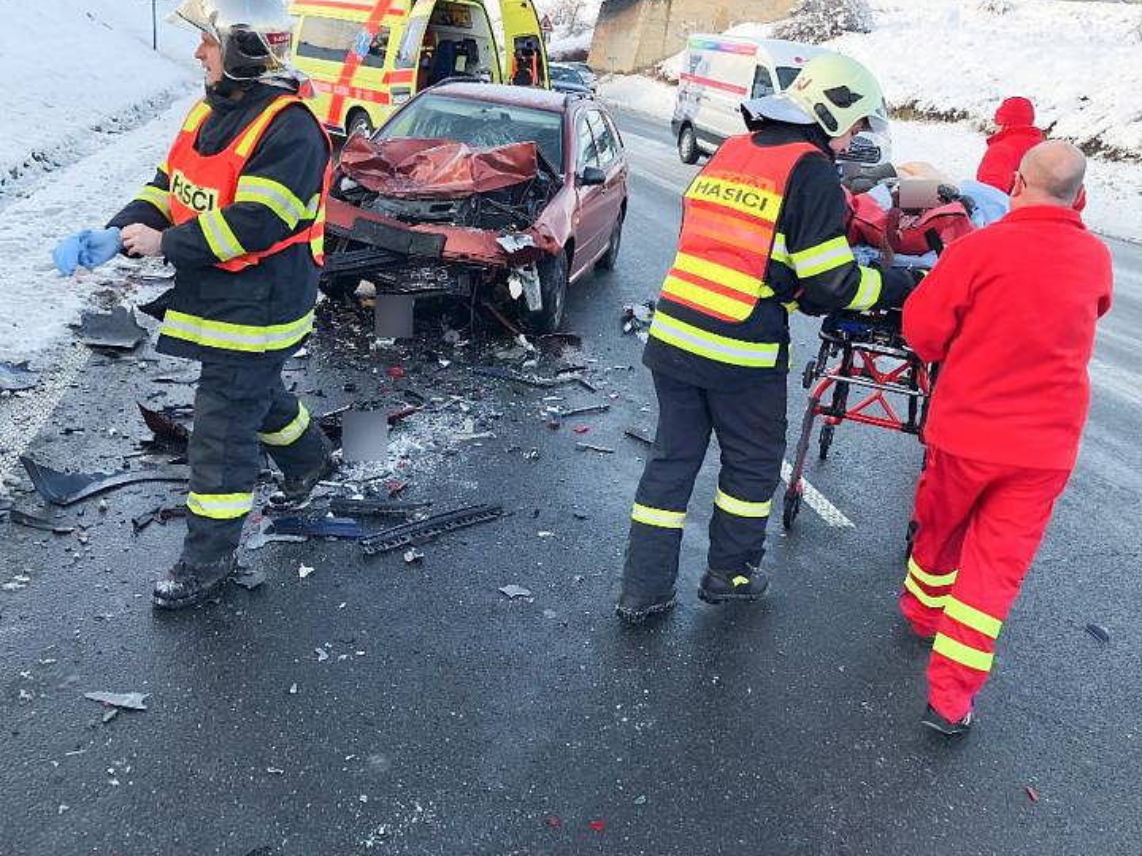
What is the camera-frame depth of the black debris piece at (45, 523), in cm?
393.5
